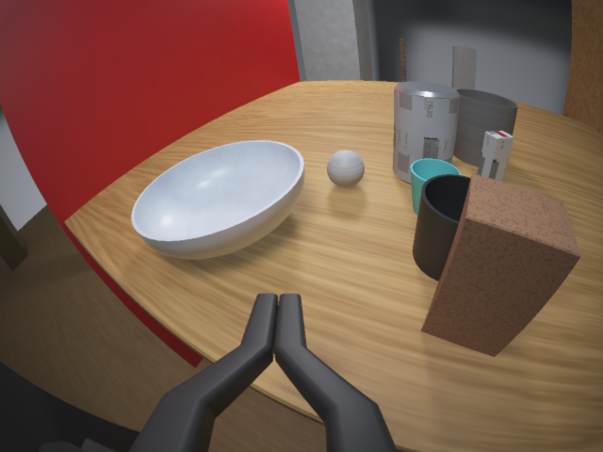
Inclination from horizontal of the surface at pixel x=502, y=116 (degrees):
89
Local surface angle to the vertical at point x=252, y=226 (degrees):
6
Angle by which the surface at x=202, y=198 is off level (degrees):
28
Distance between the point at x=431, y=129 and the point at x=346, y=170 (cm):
10.0
